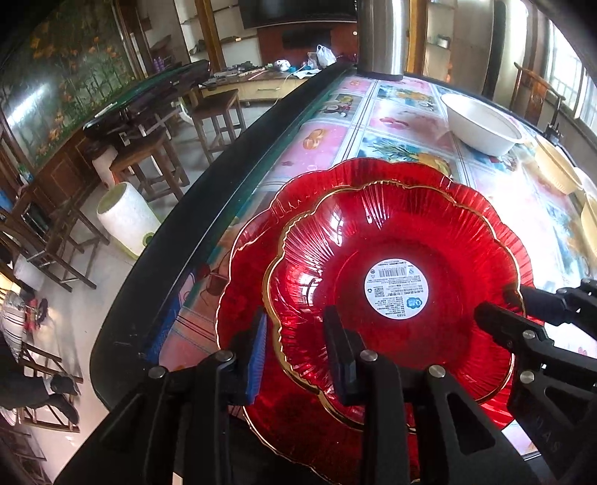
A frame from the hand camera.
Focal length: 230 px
Q1. Distance, the point at (260, 75) to the point at (156, 194) in cm?
A1. 165.0

Q2. For this image, determine the depth of the point at (240, 93). [cm]
A2. 194.5

Q3. distance camera the point at (114, 224)
[cm]
A3. 91.3

Q4. The point at (484, 225) — depth in cm?
A4. 12.3

Q5. What is the direct line distance between the point at (166, 255) and the point at (114, 224) in cm?
A5. 110.7

Q6. what is distance of the point at (453, 128) to the camera
[cm]
A6. 24.6

Q7. Which is farther from the spot the photo was taken from, the point at (166, 255) or the point at (156, 194)?
A7. point at (156, 194)

Q8. how far away is the point at (453, 128) from the point at (484, 225)
[cm]
A8. 22.9

